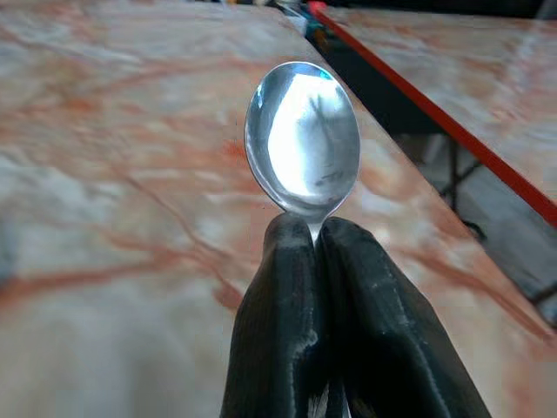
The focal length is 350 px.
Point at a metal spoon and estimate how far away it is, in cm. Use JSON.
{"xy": [304, 138], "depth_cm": 11.8}
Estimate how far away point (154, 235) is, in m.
0.204
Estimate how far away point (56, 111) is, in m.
0.299
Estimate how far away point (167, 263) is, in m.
0.189
